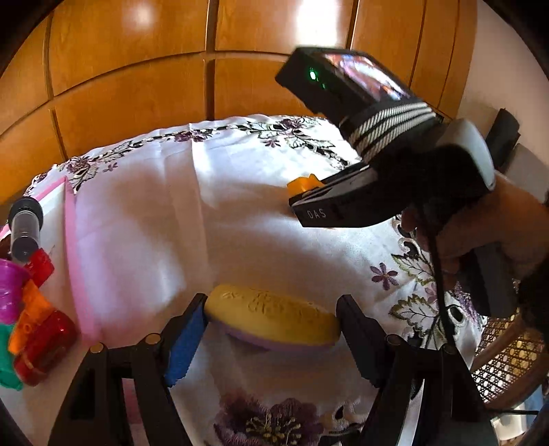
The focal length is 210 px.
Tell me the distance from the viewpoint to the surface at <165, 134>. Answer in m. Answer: 0.315 m
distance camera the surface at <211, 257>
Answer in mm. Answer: 153 mm
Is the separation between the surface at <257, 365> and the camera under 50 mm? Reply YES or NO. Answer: NO
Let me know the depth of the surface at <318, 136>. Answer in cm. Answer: 36.7 cm
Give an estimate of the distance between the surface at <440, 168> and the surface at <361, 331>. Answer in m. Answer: 0.072 m
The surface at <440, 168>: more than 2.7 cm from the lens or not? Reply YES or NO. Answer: YES
